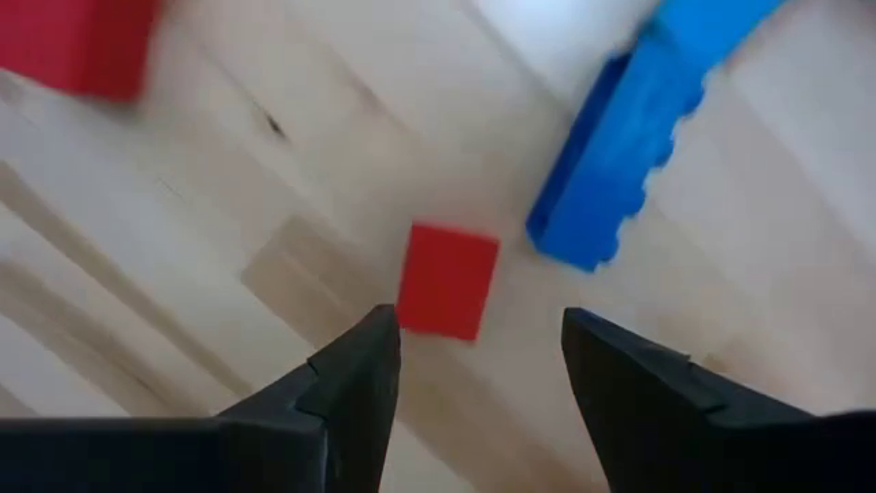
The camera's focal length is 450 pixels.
Prompt: The red block at (452, 255) is the target. Which way does the long blue block at (646, 93) have to move in the image to reach it, right or left?
a: left b: right
Response: a

Prompt: The long blue block at (646, 93) doesn't move. Which direction in the frame, up or down, does the red block at (452, 255) have to travel to reach it?
a: up b: down
Response: a

